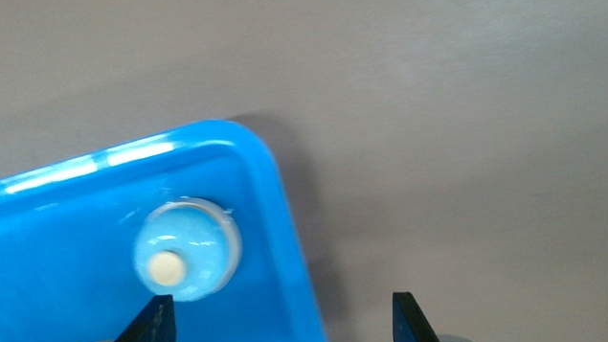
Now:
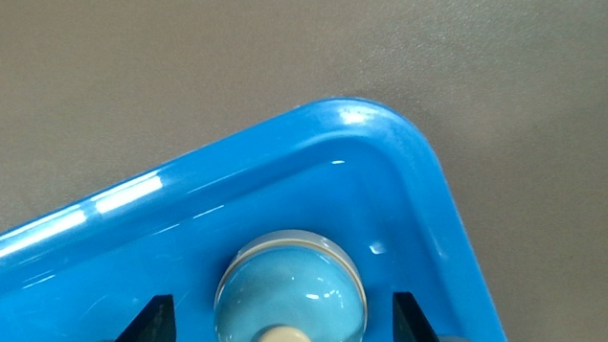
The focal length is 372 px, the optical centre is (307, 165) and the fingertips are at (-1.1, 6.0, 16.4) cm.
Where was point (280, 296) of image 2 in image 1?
[175, 236]
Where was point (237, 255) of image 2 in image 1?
[160, 207]
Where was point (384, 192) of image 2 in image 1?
[246, 184]
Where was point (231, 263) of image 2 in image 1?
[155, 211]
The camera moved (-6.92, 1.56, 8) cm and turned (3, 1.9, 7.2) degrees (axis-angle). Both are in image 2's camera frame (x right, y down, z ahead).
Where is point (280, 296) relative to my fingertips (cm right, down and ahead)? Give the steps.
Same point in image 1: (175, 236)
Lens distortion: small
Without the rotation = (175, 236) rotated by (-3, -1.9, -7.2) degrees = (171, 275)
Shift in x = 171 - 280 = -109 px
Pixels from centre = 171 - 307 = -136 px
Depth = (focal length × move right - pixels from centre × move ahead) / shift = (372 × (-6.92) - (-136) × 8) / (-109) = (-2574.24 - (-1088)) / (-109) = -1486.24 / (-109) = 13.6 cm
Right of the camera = (x - centre x) × depth / focal length = (280 - 307) × 13.6 / 372 = -1.0 cm
Down from the camera = (y - centre y) × depth / focal length = (296 - 165) × 13.6 / 372 = 4.8 cm
Offset = (right, down, depth) - fingertips = (-1.0, 4.8, 13.6) - (-1.1, 6.0, 16.4) = (0.1, -1.2, -2.8) cm
Would closing now pinch that exact spot? maybe
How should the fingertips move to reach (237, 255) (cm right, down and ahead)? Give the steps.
Same point in image 1: (160, 207)
Lens distortion: small
Without the rotation = (160, 207) rotated by (-3, -1.9, -7.2) degrees = (152, 247)
Shift in x = 152 - 237 = -85 px
Pixels from centre = 152 - 307 = -155 px
Depth = (focal length × move right - pixels from centre × move ahead) / shift = (372 × (-6.92) - (-155) × 8) / (-85) = (-2574.24 - (-1240)) / (-85) = -1334.24 / (-85) = 15.7 cm
Right of the camera = (x - centre x) × depth / focal length = (237 - 307) × 15.7 / 372 = -3.0 cm
Down from the camera = (y - centre y) × depth / focal length = (255 - 165) × 15.7 / 372 = 3.8 cm
Offset = (right, down, depth) - fingertips = (-3.0, 3.8, 15.7) - (-1.1, 6.0, 16.4) = (-1.9, -2.2, -0.7) cm
Would closing now pinch that exact spot? no
